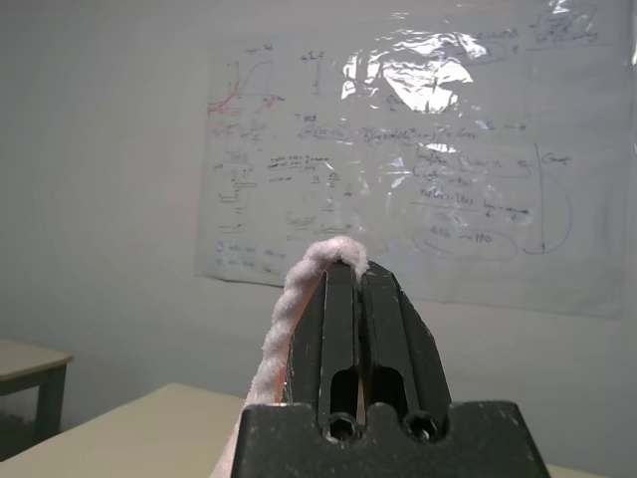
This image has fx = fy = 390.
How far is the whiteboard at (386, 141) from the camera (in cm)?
124.3
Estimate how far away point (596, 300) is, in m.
1.074
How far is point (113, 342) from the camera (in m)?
1.581
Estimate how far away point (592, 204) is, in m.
1.089
